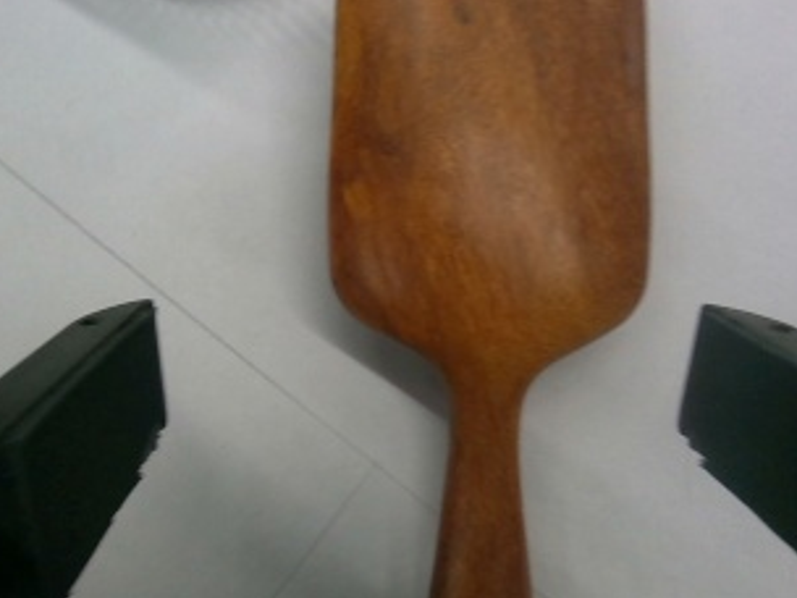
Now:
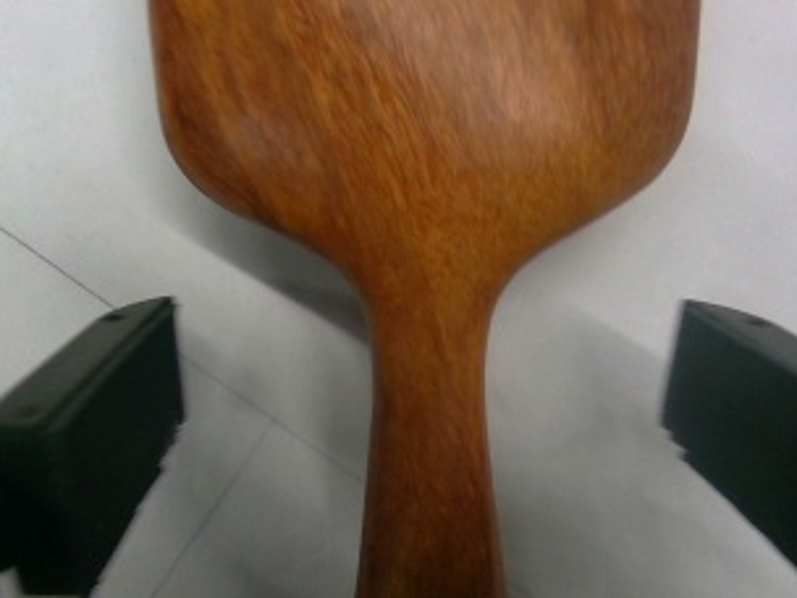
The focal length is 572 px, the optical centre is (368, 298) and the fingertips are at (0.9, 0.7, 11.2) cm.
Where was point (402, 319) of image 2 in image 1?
[470, 397]
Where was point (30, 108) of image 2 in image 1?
[224, 248]
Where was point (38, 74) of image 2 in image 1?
[231, 226]
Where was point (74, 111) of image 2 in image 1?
[252, 251]
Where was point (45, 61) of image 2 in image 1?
[236, 218]
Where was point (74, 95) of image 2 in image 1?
[253, 241]
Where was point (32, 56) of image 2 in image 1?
[228, 215]
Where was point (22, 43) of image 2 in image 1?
[222, 206]
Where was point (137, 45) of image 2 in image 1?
[299, 213]
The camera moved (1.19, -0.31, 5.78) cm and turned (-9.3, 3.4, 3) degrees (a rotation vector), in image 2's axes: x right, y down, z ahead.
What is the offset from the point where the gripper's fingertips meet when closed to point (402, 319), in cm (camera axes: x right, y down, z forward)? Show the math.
Same point in image 1: (470, 397)
Lens distortion: small
With the camera's turn undone = (470, 397) rotated by (9.3, -3.4, -3) degrees = (437, 298)
Disparity in x = 437 - 402 = 35 px
Pixels from centre = 437 - 368 = 69 px
Depth = (focal length × move right - pixels from centre × move ahead) / disparity = (572 × 1.19 - 69 × 5.78) / 35 = (680.68 - 398.82) / 35 = 281.86 / 35 = 8.1 cm
Right of the camera = (x - centre x) × depth / focal length = (402 - 368) × 8.1 / 572 = 0.5 cm
Down from the camera = (y - centre y) × depth / focal length = (319 - 298) × 8.1 / 572 = 0.3 cm
From the fingertips = (right, down, depth) - fingertips = (0.5, 0.3, 8.1) - (0.9, 0.7, 11.2) = (-0.4, -0.4, -3.1) cm
Would closing now pinch that exact spot? maybe
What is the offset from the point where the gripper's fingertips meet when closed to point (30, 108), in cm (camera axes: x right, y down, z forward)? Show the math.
Same point in image 1: (224, 248)
Lens distortion: small
With the camera's turn undone = (224, 248) rotated by (9.3, -3.4, -3) degrees = (178, 160)
Disparity in x = 178 - 30 = 148 px
Pixels from centre = 178 - 368 = -190 px
Depth = (focal length × move right - pixels from centre × move ahead) / disparity = (572 × 1.19 - (-190) × 5.78) / 148 = (680.68 - (-1098.2)) / 148 = 1778.88 / 148 = 12.0 cm
Right of the camera = (x - centre x) × depth / focal length = (30 - 368) × 12.0 / 572 = -7.1 cm
Down from the camera = (y - centre y) × depth / focal length = (108 - 298) × 12.0 / 572 = -4.0 cm
From the fingertips = (right, down, depth) - fingertips = (-7.1, -4.0, 12.0) - (0.9, 0.7, 11.2) = (-8.0, -4.7, 0.8) cm
Would closing now pinch that exact spot? no
